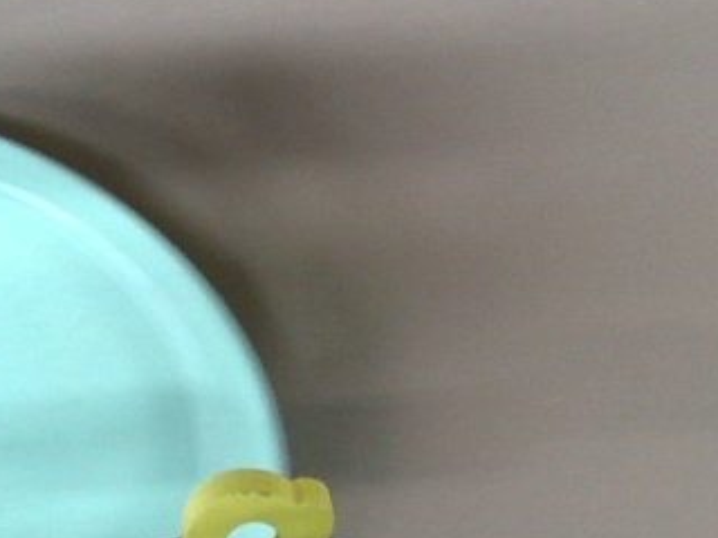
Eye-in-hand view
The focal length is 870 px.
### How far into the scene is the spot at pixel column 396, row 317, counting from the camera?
231 mm

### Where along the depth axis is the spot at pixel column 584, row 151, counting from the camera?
220 mm

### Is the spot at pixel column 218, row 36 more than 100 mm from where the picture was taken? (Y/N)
Y

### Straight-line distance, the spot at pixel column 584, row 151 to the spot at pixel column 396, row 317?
63 mm

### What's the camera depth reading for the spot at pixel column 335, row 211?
218 mm

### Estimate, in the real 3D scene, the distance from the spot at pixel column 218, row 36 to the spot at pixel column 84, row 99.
35 mm

